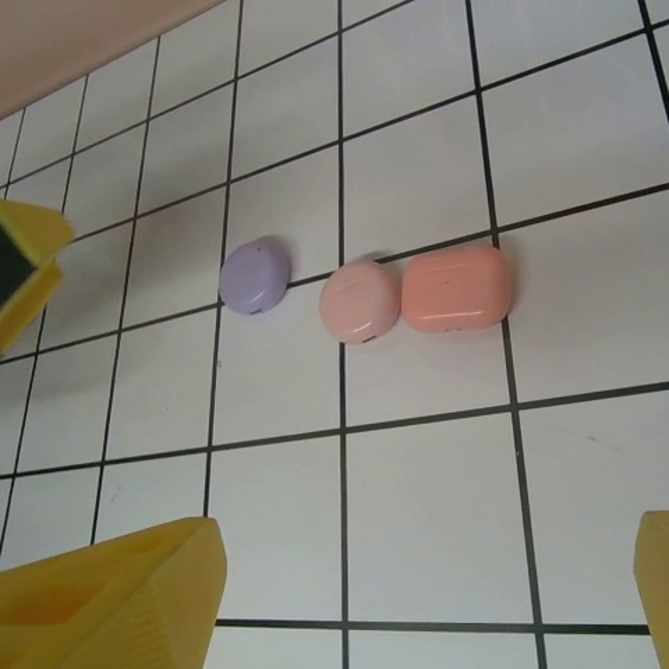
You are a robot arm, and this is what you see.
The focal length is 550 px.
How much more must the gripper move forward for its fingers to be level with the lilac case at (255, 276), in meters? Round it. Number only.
0.27

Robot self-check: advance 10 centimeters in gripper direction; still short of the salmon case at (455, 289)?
yes

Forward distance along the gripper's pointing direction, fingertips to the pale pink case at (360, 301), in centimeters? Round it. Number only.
22

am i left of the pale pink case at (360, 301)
no

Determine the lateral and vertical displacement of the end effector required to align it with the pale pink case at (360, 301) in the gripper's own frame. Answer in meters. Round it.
left: 0.03; down: 0.05

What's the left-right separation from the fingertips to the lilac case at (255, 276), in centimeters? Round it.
left: 11

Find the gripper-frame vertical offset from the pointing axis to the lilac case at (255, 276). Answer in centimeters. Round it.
down: 5

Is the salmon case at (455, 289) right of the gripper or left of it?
right

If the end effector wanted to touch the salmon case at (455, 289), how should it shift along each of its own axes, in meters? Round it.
right: 0.02; down: 0.03; forward: 0.20

